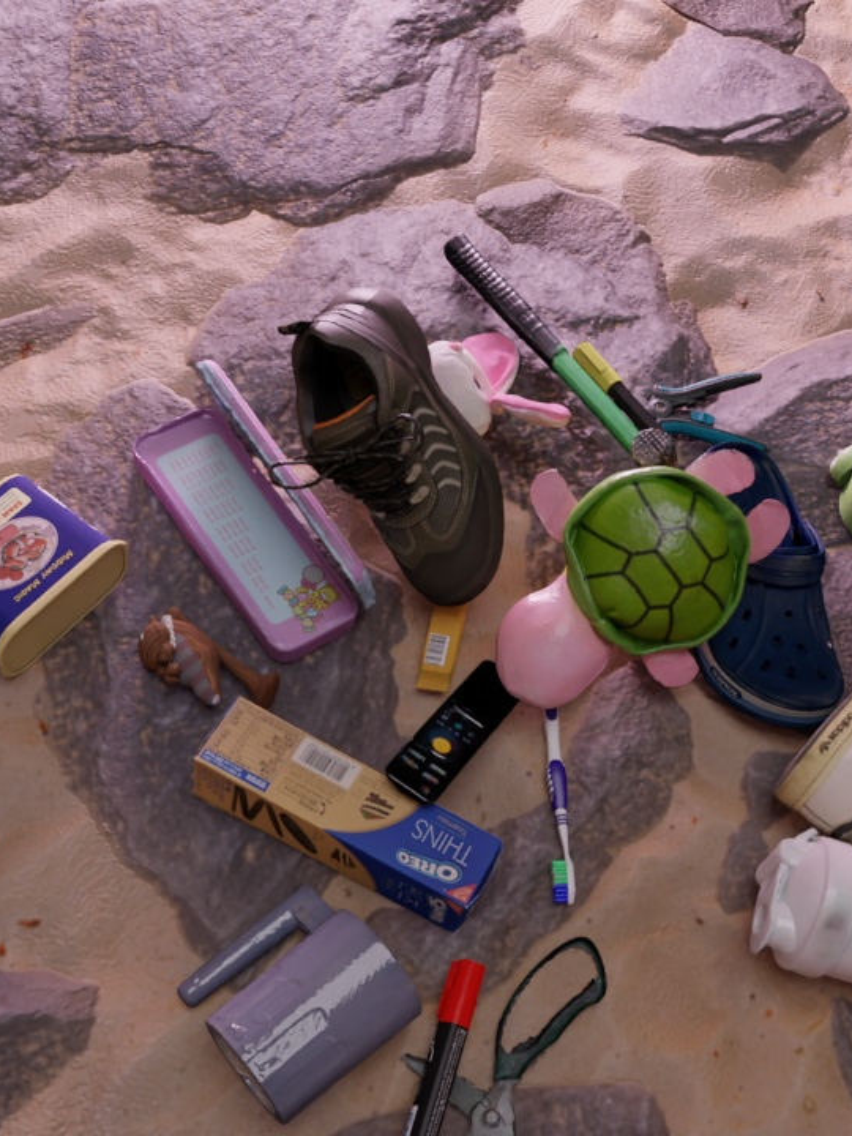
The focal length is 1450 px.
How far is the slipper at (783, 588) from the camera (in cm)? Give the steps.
Edge pixels: (738, 443), (779, 726)
Real size parallel to the image plane ~ 22.2 cm
Apparent size = sqrt((779 - 738)**2 + (726 - 443)**2) = 286 px
Depth = focal length * real size / apparent size = 1450 * 22.2 / 286 = 112.6 cm
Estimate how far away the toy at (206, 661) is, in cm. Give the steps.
Edge pixels: (145, 625), (270, 707)
Real size parallel to the image plane ~ 10.3 cm
Apparent size = sqrt((270 - 145)**2 + (707 - 625)**2) = 149 px
Depth = focal length * real size / apparent size = 1450 * 10.3 / 149 = 100.2 cm
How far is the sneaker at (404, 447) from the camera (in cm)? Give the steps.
Edge pixels: (318, 312), (476, 597)
Real size parallel to the image plane ~ 22.4 cm
Apparent size = sqrt((476 - 318)**2 + (597 - 312)**2) = 326 px
Depth = focal length * real size / apparent size = 1450 * 22.4 / 326 = 99.6 cm
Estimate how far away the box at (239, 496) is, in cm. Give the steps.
Edge pixels: (176, 418), (336, 639)
Real size parallel to the image plane ~ 19.6 cm
Apparent size = sqrt((336 - 176)**2 + (639 - 418)**2) = 273 px
Depth = focal length * real size / apparent size = 1450 * 19.6 / 273 = 104.1 cm
